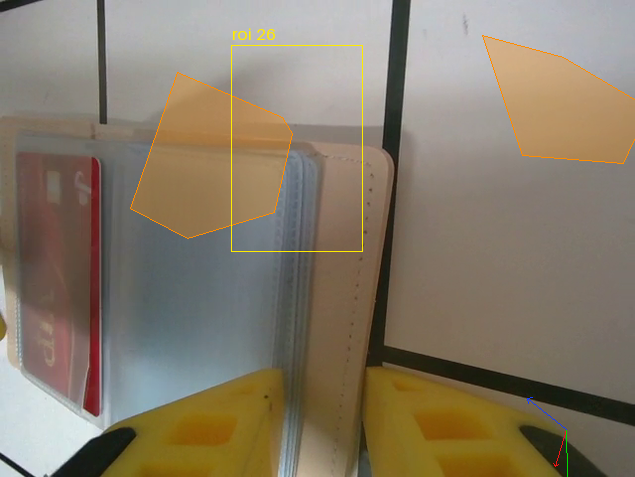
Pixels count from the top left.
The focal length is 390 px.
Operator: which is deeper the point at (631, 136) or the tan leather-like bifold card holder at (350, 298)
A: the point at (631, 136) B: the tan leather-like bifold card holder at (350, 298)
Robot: B
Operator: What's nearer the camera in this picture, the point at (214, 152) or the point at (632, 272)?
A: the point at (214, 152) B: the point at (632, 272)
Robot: B
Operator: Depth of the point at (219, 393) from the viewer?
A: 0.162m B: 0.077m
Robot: B
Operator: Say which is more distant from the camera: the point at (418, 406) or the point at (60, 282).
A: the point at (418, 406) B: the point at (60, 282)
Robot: B
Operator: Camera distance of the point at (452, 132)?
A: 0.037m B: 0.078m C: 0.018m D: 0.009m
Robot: B
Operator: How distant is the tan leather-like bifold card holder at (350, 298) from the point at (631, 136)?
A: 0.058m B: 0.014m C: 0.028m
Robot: A
